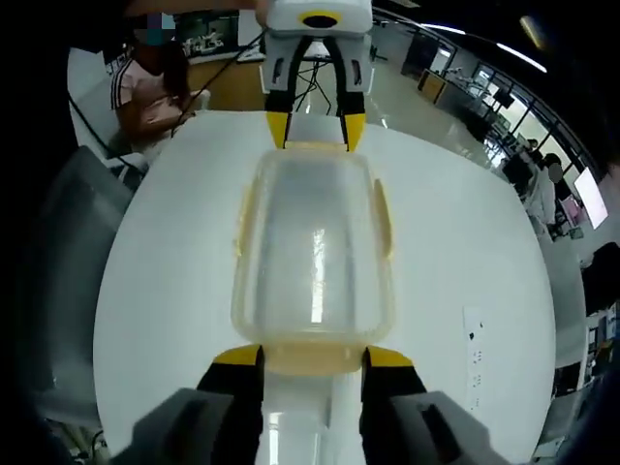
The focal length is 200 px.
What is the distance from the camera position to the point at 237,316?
20.3cm

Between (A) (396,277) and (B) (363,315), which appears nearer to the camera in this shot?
(B) (363,315)

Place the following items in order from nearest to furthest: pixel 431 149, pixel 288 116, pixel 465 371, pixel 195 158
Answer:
pixel 288 116 < pixel 465 371 < pixel 195 158 < pixel 431 149

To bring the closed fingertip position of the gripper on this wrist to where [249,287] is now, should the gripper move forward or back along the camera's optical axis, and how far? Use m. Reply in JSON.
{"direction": "forward", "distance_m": 0.078}

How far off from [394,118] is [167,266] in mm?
2808

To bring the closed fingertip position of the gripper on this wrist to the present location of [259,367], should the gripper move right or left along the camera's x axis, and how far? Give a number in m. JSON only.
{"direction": "left", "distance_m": 0.036}

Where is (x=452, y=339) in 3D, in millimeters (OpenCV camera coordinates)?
(206, 133, 221)

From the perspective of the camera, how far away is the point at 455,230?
314mm

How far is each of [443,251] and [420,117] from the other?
10.444ft

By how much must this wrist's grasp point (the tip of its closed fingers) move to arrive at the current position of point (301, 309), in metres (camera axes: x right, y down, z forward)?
(-0.020, 0.004, 0.063)

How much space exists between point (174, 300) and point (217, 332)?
0.069 metres

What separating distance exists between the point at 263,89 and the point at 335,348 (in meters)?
0.215

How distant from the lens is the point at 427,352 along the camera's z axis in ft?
0.694

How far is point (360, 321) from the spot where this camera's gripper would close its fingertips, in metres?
0.106

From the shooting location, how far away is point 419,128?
2092 mm

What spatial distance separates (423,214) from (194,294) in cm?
37.0

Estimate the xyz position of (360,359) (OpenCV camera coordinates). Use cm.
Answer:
(2.9, 6.6, 10.5)

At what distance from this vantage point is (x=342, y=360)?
10.7 centimetres

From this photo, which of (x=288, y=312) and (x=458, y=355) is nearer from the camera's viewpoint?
(x=288, y=312)

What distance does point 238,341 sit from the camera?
0.195 meters

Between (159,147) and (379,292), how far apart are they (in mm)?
900

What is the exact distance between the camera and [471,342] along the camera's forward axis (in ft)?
0.723

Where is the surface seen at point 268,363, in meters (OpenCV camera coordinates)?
(-0.025, 0.069, 0.106)

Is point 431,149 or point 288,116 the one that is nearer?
point 288,116

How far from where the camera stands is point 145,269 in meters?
0.211

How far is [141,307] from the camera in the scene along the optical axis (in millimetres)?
188

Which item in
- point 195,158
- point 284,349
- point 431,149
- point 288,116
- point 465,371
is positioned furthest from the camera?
point 431,149
